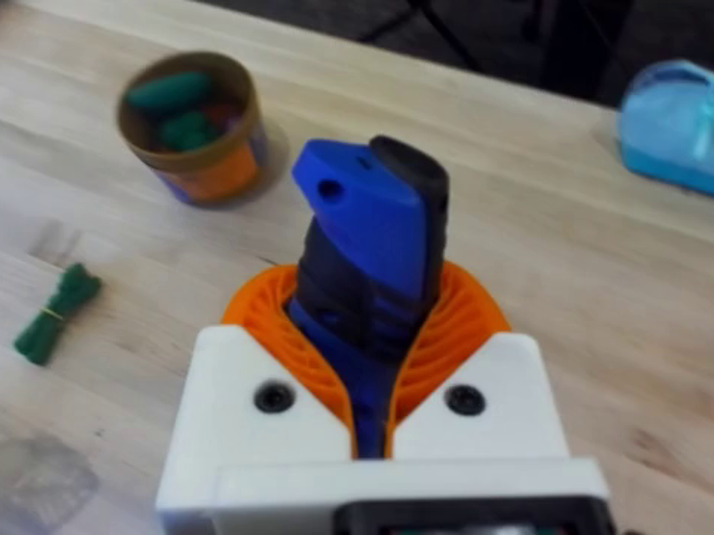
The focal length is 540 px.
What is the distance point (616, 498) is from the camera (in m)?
0.44

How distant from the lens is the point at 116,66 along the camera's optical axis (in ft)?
2.50

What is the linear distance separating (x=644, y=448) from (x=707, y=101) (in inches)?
12.73

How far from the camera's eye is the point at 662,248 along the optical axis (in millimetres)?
564

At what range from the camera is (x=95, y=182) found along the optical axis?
2.162 feet

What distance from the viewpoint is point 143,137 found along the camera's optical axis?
1.822ft

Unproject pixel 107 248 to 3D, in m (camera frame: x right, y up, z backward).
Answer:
(-0.279, 0.021, -0.607)

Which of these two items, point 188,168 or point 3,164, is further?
point 3,164

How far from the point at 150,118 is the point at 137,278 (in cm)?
17.0

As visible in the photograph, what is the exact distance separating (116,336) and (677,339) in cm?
54.4

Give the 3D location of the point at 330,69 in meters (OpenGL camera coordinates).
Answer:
(-0.036, 0.271, -0.737)

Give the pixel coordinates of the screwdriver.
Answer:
[371,223]

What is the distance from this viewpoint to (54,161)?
680mm

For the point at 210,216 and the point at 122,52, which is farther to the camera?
the point at 122,52

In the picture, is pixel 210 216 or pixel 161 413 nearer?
pixel 161 413

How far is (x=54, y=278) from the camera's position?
1.937 feet

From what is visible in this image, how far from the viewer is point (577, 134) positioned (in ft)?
2.14

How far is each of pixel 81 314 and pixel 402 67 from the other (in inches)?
19.64
